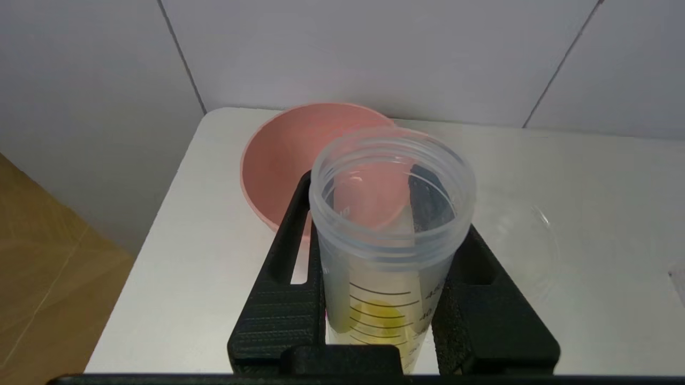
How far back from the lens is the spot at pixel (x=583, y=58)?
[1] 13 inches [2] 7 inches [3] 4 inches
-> [1]
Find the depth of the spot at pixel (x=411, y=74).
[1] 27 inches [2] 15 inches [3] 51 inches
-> [2]
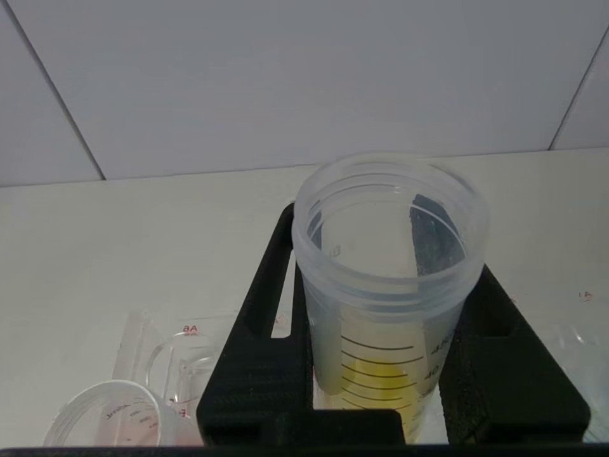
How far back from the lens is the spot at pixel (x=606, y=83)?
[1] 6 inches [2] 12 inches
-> [2]
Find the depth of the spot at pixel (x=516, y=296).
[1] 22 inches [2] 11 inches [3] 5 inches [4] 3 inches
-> [2]
